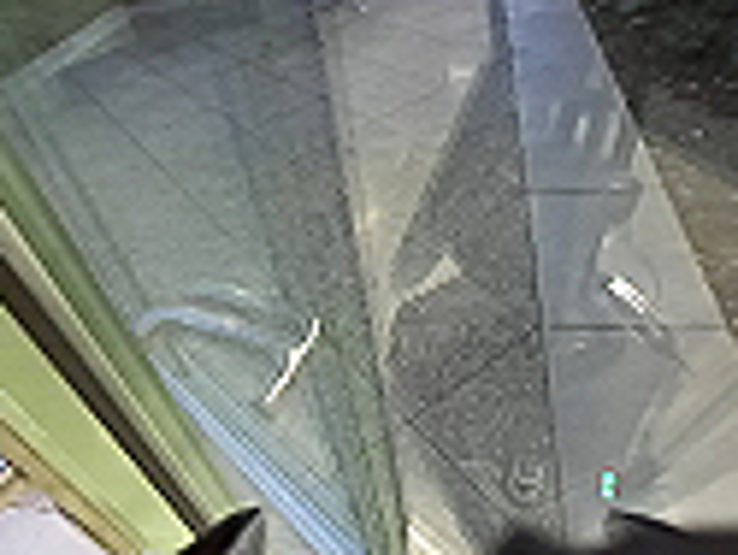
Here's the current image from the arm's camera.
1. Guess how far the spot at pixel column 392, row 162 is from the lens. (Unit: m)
around 0.222 metres
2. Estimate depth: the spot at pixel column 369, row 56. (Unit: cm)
around 19.0 centimetres
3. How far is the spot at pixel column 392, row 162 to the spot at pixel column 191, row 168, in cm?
around 12.7 centimetres
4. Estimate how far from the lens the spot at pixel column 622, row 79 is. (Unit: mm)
around 147 millimetres
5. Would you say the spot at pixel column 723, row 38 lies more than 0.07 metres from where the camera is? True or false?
true
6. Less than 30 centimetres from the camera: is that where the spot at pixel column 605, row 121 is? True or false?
true
